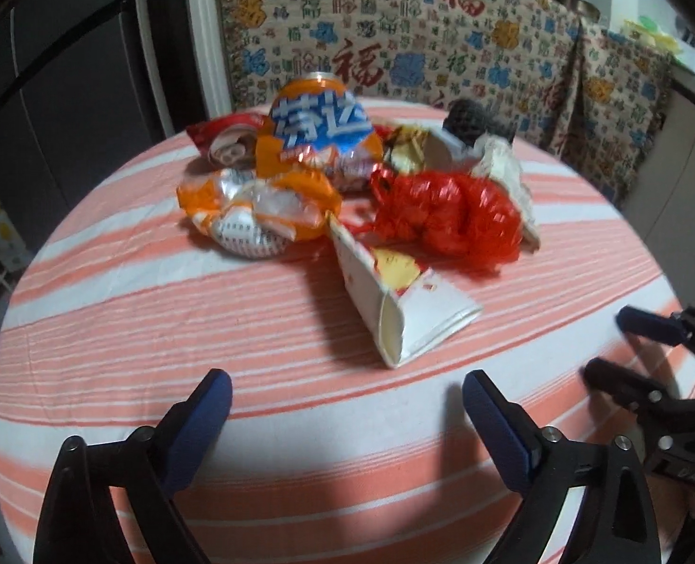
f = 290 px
From where the picture was taken, the spot at pixel [212, 278] is about 13.6 centimeters away.
Between the spot at pixel [263, 299] and the spot at pixel [268, 69], the object deeper in the scene is the spot at pixel [268, 69].
From the spot at pixel [502, 156] to the spot at pixel [366, 278] it is 12.4 centimeters.
The segment joining the spot at pixel [212, 278] and the spot at pixel [550, 250] has a length of 20.3 centimeters.
Seen from the camera, of the spot at pixel [502, 156] and the spot at pixel [366, 278] the further one is the spot at pixel [502, 156].
The spot at pixel [263, 299] and the spot at pixel [147, 281] sit about 7.3 centimeters from each other.
